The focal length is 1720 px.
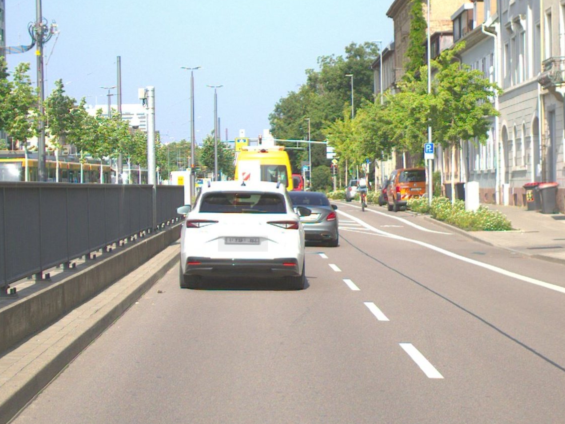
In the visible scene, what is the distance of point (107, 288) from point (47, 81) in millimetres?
49586

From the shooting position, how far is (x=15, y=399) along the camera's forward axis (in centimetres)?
1087

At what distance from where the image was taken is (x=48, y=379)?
1233cm

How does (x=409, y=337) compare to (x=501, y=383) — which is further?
(x=409, y=337)

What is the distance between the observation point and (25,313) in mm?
14056

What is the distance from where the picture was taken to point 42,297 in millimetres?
15161

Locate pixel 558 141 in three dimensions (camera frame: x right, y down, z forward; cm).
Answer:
(1076, -274, 6680)

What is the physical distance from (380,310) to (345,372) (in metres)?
6.90

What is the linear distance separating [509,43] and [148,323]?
6319 cm

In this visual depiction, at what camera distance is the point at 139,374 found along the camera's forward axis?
13.7 m

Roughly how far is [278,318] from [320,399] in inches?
289

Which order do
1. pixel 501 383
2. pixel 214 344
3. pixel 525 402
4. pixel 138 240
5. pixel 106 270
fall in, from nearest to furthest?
pixel 525 402 < pixel 501 383 < pixel 214 344 < pixel 106 270 < pixel 138 240

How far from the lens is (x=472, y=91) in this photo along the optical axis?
65343 mm

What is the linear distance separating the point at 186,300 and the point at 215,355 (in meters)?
7.21

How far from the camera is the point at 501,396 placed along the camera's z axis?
40.8 feet

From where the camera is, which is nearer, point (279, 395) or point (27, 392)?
point (27, 392)

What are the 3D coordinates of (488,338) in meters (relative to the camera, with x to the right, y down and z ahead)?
(2.07, 1.26, 17.22)

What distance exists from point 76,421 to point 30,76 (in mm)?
59445

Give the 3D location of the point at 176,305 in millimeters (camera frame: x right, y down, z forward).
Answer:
(-1322, 1150, 21303)

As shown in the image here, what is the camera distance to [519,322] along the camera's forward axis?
1945 cm

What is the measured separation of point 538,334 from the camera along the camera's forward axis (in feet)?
58.7

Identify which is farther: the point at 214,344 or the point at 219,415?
the point at 214,344

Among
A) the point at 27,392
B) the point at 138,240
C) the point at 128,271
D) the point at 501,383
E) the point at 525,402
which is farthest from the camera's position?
the point at 138,240
